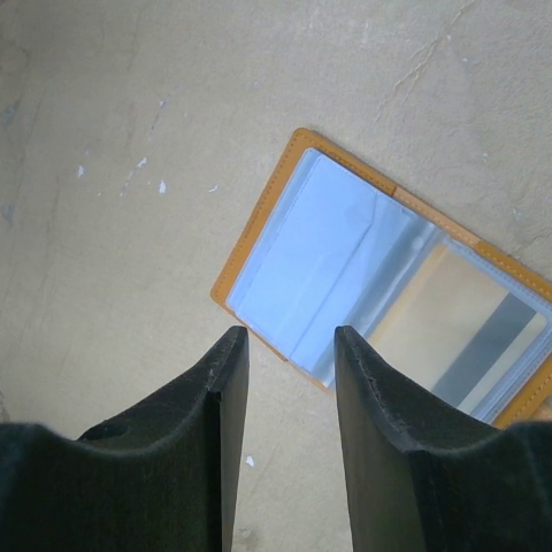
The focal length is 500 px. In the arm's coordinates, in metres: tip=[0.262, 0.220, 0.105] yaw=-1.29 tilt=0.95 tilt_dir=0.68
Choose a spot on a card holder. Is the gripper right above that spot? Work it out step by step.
Card holder: pixel (349, 258)
Where the gripper would land: (389, 308)
Offset right in the image ≈ -0.019 m
Offset up in the image ≈ 0.023 m
Image right, in the arm's axes = (cos(yaw), sin(yaw)) = (cos(-1.29), sin(-1.29)) = (0.277, -0.961)
Image up, in the arm's axes = (-sin(yaw), cos(yaw)) = (0.961, 0.277)
Move = offset right * image right + offset up * image up = -0.019 * (0.277, -0.961) + 0.023 * (0.961, 0.277) = (0.017, 0.025) m
Goal = tip + move = (0.262, 0.220) + (0.017, 0.025) = (0.279, 0.245) m
Distance to move = sqrt(0.017^2 + 0.025^2) = 0.030 m
Lined up (within 0.02 m)? 0.030 >= 0.02, so no
